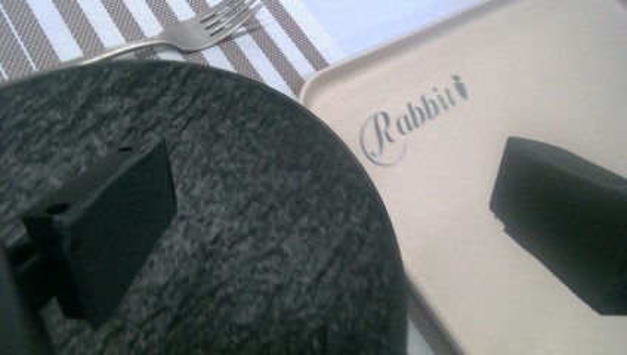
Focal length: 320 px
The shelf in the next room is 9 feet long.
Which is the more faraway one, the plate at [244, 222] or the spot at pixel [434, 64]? The spot at pixel [434, 64].
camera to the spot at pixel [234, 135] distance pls 15.7 cm.
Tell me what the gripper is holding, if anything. The gripper is not holding anything.
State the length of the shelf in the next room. The shelf in the next room is 9 feet long.
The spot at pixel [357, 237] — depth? 14.6 cm.
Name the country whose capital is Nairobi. Nairobi is the capital of Kenya.
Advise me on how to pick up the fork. Grip it by the handle.
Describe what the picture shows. A round black textured plate, a beige tray with "Rabbit" printed on it and a metal fork are on a striped surface, with two black gripper fingers in view.
